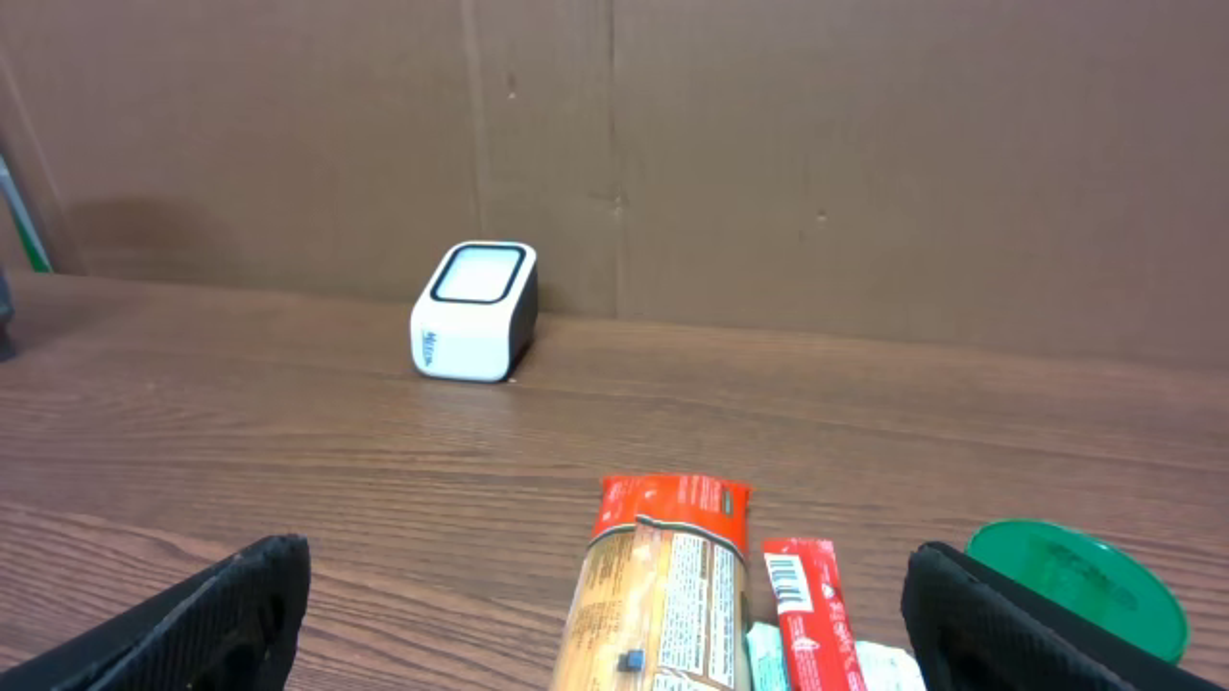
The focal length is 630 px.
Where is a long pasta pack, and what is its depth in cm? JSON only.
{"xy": [655, 632], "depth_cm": 25.8}
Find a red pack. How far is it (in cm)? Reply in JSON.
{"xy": [820, 655], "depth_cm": 24.2}
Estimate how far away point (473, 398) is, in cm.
51.1
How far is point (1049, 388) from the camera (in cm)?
50.6
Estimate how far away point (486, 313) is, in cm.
51.7
